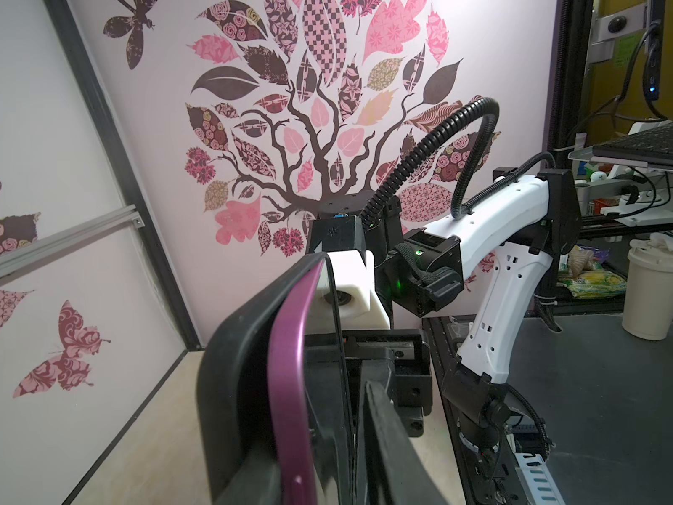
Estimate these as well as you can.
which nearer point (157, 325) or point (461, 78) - Point (461, 78).
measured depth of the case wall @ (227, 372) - 58 millimeters.
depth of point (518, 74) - 562 millimeters.
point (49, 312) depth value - 572 millimeters.
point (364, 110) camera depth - 619 millimeters.
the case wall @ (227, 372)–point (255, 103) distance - 699 millimeters.
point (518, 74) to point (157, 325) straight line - 1080 millimeters.
